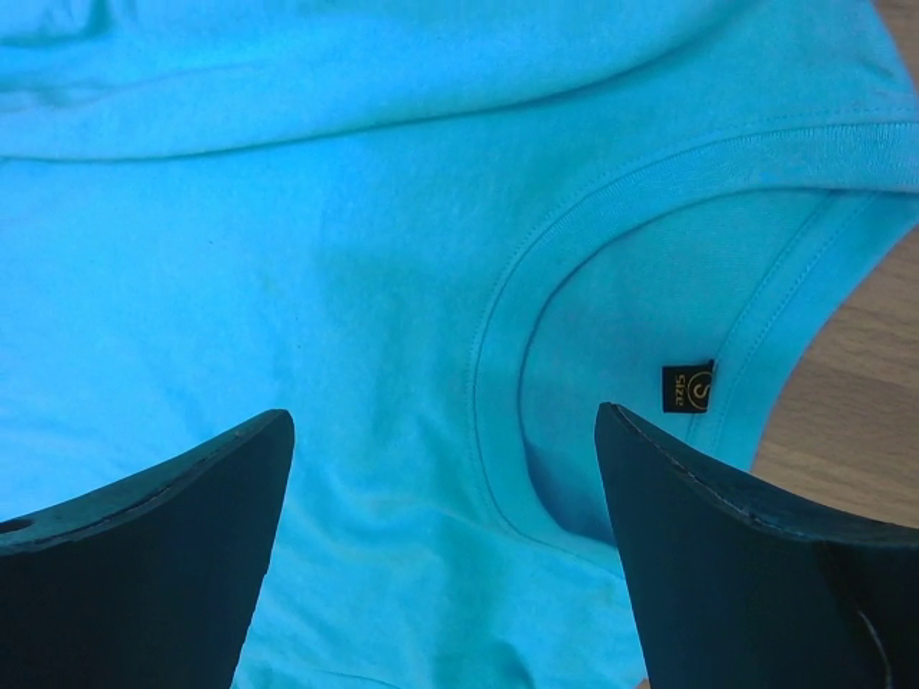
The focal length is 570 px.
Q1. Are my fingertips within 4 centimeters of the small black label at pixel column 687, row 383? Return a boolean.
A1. False

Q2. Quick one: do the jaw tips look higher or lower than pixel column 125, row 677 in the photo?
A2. Higher

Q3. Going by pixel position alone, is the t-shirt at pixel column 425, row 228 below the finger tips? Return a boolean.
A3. False

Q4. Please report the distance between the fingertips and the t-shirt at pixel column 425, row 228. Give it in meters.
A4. 0.082

